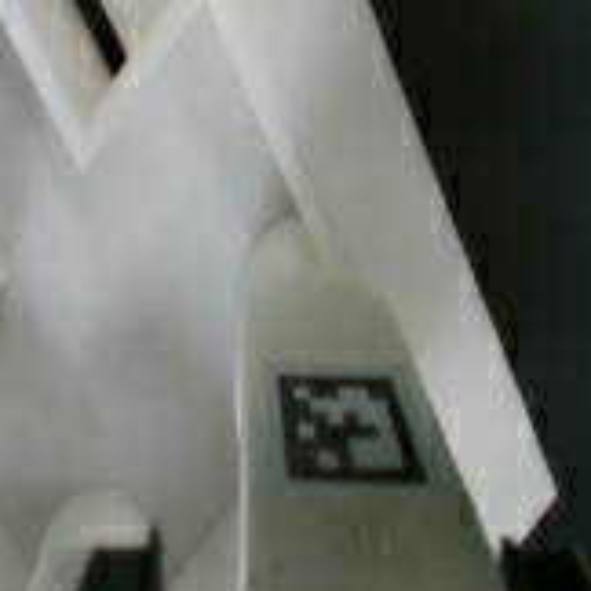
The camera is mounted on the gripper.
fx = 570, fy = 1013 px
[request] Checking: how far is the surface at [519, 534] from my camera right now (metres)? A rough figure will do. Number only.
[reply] 0.14
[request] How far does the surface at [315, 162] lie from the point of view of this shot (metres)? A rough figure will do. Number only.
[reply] 0.12
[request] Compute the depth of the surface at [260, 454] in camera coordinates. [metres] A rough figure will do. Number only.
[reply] 0.08
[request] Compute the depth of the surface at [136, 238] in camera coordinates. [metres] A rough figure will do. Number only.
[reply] 0.14
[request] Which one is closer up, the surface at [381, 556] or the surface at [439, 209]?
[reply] surface at [381, 556]
